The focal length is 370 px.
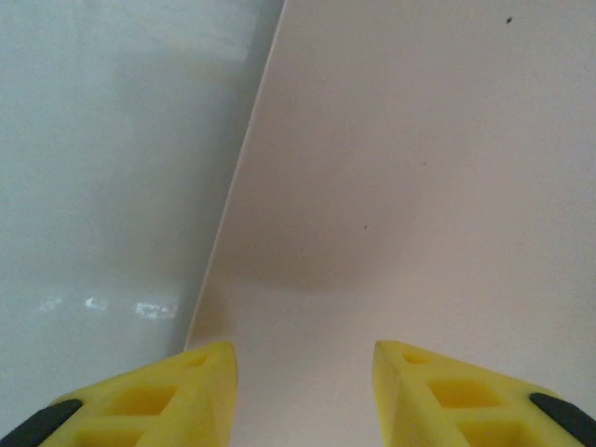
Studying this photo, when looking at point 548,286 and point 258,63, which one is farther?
point 548,286

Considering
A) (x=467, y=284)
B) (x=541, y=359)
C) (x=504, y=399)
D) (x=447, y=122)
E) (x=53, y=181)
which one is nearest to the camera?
(x=504, y=399)

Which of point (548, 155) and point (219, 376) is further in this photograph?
point (548, 155)

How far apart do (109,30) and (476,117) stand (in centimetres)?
11.2

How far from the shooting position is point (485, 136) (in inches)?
4.97

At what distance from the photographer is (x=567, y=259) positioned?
15.9 centimetres

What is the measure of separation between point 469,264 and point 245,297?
0.288ft

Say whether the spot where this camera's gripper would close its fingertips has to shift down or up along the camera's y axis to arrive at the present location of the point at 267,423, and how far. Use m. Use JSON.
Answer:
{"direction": "down", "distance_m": 0.041}

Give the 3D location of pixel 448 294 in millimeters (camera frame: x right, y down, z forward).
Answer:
(59, 28, 144)

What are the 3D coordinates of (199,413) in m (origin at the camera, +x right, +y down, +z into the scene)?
(-0.018, 0.034, 0.065)

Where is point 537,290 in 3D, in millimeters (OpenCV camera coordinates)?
(105, 30, 160)

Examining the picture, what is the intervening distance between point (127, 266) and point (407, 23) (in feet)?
0.359

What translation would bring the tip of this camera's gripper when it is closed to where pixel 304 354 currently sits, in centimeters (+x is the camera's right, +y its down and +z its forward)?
(0.1, 1.2, 3.8)

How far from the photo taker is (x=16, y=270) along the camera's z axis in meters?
0.100

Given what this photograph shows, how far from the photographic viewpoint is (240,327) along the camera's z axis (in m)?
0.121

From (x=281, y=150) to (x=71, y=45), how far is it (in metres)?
0.058

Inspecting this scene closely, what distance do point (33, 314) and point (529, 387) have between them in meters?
0.125

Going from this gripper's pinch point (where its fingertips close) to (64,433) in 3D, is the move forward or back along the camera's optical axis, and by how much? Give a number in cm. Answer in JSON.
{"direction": "back", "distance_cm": 3.8}

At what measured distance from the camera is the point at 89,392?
0.220ft

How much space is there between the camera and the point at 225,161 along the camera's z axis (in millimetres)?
106

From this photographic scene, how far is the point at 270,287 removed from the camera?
0.390 ft

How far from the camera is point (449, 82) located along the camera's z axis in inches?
4.55

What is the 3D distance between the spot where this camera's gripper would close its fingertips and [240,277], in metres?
0.034

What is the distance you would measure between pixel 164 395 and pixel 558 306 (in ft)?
0.574

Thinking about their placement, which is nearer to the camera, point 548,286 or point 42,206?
point 42,206

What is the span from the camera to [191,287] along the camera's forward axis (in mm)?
116

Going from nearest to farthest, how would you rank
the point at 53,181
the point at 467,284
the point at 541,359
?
the point at 53,181, the point at 467,284, the point at 541,359
